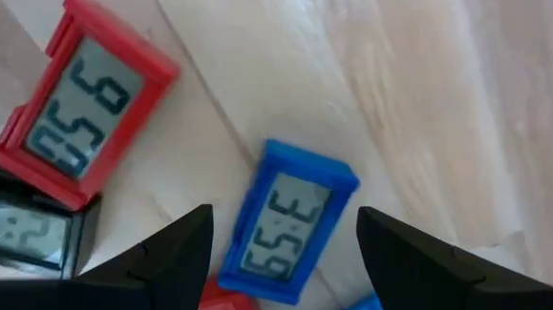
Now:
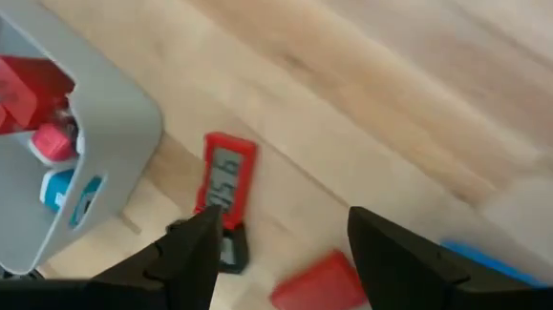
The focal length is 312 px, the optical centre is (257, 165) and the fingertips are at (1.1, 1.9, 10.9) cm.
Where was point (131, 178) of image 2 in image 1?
out of view
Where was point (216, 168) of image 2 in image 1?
[74, 82]
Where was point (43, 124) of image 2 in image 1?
out of view
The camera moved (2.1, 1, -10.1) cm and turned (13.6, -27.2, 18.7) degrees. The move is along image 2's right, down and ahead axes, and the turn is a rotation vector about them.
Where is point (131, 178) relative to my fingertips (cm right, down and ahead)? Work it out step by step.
Same point in image 1: out of view, so can't triangulate
Estimated depth ≈ 25.0 cm
Right of the camera = (x - centre x) × depth / focal length = (131 - 257) × 25.0 / 312 = -10.1 cm
Down from the camera = (y - centre y) × depth / focal length = (178 - 165) × 25.0 / 312 = 1.0 cm
From the fingertips = (right, down, depth) - fingertips = (-10.1, 1.0, 25.0) - (1.1, 1.9, 10.9) = (-11.2, -0.9, 14.1) cm
Between the fingers? no
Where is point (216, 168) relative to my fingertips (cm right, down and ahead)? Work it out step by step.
Same point in image 1: (74, 82)
Lens distortion: small
Without the rotation = (74, 82) rotated by (-13.6, 27.2, -18.7) degrees = (237, 195)
Parallax in y = 195 - 168 = 27 px
Pixels from centre = 195 - 165 = 30 px
Depth = (focal length × move down - pixels from centre × move ahead) / parallax = (312 × 1 - 30 × (-10.1)) / 27 = (312 - (-303)) / 27 = 615 / 27 = 22.8 cm
Right of the camera = (x - centre x) × depth / focal length = (216 - 257) × 22.8 / 312 = -3.0 cm
Down from the camera = (y - centre y) × depth / focal length = (168 - 165) × 22.8 / 312 = 0.2 cm
From the fingertips = (right, down, depth) - fingertips = (-3.0, 0.2, 22.8) - (1.1, 1.9, 10.9) = (-4.1, -1.7, 11.9) cm
Between the fingers? no
